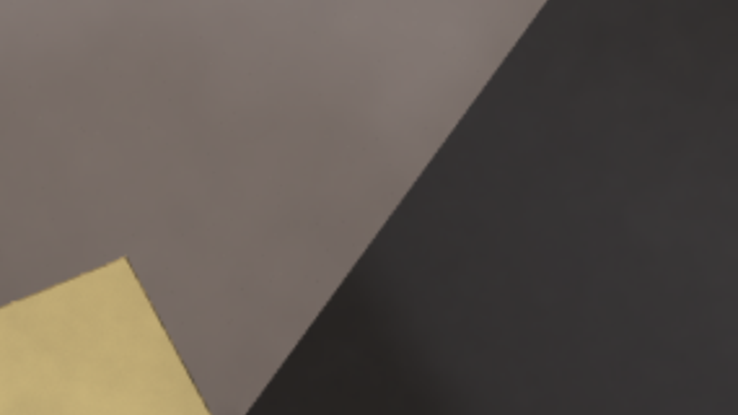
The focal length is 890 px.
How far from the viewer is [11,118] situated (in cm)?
133.0

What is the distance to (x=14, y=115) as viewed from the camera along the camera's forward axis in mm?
1334

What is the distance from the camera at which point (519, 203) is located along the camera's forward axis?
0.594m

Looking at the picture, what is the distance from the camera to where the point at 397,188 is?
1507 mm

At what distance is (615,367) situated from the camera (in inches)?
22.72

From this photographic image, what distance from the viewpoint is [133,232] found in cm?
130.6

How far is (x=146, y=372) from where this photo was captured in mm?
429

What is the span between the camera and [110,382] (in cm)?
42.0

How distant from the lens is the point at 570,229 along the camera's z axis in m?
0.565
